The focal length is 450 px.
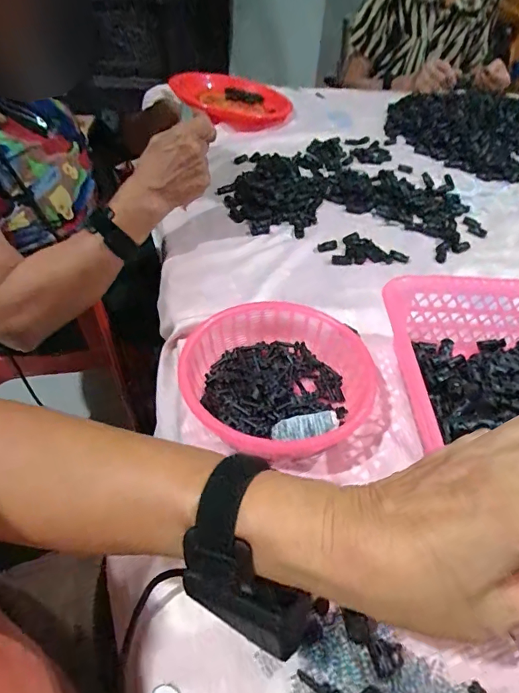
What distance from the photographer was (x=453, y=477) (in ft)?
0.685

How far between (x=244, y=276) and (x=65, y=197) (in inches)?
9.80

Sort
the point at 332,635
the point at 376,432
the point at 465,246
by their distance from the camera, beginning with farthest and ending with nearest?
the point at 465,246
the point at 376,432
the point at 332,635

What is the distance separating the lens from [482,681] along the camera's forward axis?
28.5cm

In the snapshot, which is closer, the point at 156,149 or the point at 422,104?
the point at 156,149

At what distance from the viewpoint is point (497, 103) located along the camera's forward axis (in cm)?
96.3

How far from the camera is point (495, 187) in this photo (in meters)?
0.796

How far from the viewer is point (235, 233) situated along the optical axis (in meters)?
0.645

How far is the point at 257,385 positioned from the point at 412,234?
38.9 centimetres

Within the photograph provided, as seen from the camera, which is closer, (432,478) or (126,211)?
(432,478)

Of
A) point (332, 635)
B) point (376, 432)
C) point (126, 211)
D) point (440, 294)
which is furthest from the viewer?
point (126, 211)

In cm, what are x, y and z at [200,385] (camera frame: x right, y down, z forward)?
(-5.5, 3.7, 42.3)

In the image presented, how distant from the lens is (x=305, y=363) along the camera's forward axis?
46.5cm

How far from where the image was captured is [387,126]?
37.54 inches

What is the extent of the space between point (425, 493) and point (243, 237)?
1.615ft

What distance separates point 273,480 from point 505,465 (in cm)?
10.8

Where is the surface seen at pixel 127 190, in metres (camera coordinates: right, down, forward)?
(-0.157, -0.185, 0.538)

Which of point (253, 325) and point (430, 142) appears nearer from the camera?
point (253, 325)

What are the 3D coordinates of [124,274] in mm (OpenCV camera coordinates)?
(-180, -96, 602)

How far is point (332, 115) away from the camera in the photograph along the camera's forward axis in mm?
993

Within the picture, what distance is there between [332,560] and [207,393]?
24.7 cm

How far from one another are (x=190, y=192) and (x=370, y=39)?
104.7cm

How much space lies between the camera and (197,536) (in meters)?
0.218
